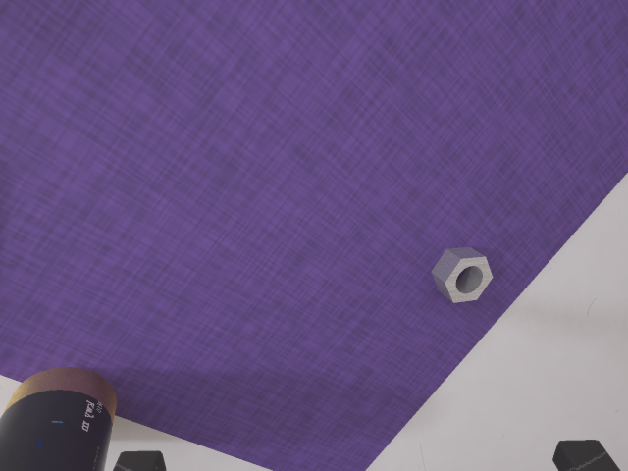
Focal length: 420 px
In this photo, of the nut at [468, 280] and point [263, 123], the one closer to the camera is point [263, 123].
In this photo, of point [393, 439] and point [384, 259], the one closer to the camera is point [384, 259].
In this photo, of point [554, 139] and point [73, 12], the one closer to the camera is point [73, 12].
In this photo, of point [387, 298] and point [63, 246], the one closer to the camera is point [63, 246].
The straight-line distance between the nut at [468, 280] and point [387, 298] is 2 inches.
